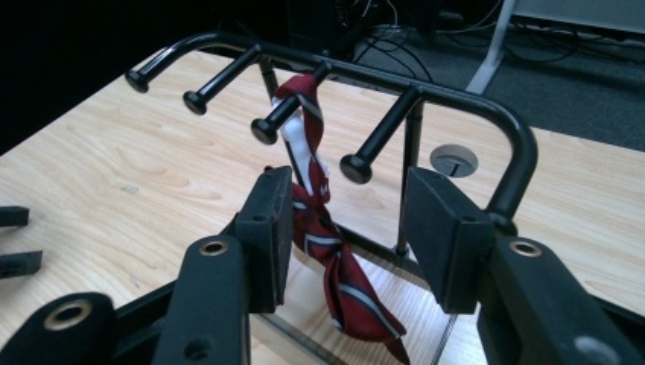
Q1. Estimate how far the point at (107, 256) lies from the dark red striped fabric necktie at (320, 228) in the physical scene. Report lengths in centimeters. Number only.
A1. 26.2

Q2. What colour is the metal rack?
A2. Black.

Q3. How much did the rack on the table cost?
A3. The photo can't tell me that.

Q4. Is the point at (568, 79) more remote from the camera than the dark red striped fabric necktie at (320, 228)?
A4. Yep.

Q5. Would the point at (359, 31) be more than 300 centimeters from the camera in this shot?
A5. Nope.

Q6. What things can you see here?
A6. A rack with pegs, a striped tie, a wooden table, gripper fingers, cables and carpet.

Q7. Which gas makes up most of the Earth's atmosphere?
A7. Nitrogen.

